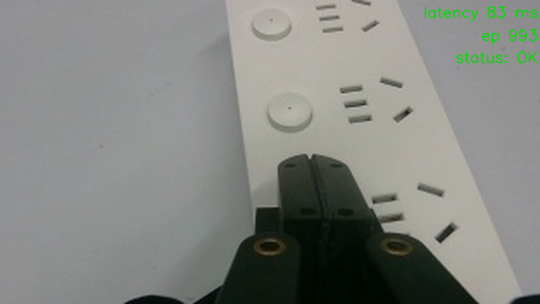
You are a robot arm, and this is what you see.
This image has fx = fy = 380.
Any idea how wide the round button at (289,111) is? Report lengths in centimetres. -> 1.4 cm, roughly.
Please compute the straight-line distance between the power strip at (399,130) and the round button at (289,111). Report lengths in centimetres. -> Just about 3.7 cm.
